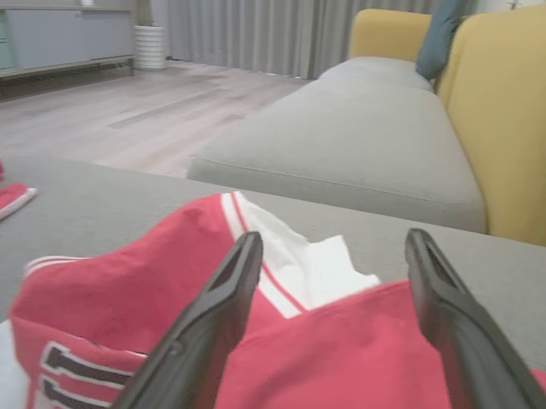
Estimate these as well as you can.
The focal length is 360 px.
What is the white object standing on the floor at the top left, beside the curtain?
A white ribbed pot
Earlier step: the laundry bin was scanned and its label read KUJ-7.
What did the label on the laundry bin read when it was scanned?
KUJ-7
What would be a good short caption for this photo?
Gripper over clothing in a living room
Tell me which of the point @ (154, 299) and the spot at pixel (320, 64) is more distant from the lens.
The more distant is the spot at pixel (320, 64).
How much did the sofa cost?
The photo doesn't show what the sofa cost, so I can't tell.
